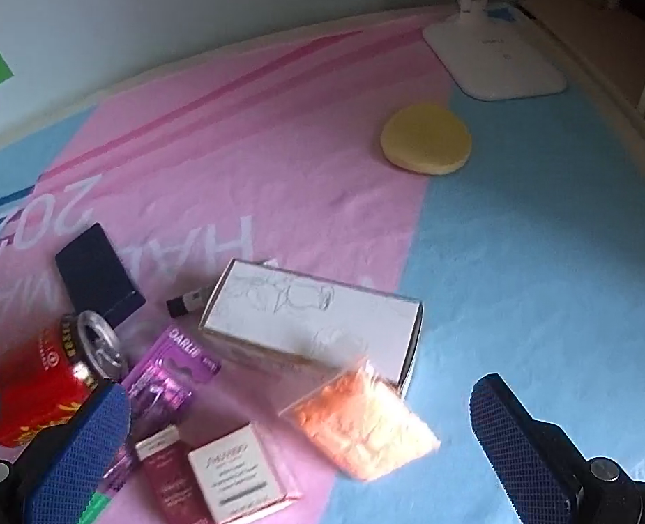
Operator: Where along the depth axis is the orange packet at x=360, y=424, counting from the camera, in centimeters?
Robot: Close to 19 centimeters.
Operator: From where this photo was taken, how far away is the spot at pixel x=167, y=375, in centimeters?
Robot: About 24 centimeters from the camera.
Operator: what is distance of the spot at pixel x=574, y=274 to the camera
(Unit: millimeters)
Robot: I'd say 255 millimeters.
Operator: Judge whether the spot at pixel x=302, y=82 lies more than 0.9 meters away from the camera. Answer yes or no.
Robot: No
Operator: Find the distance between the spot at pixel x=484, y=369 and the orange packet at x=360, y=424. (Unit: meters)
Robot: Approximately 0.09 meters.
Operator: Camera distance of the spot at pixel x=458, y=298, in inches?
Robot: 10 inches, roughly.
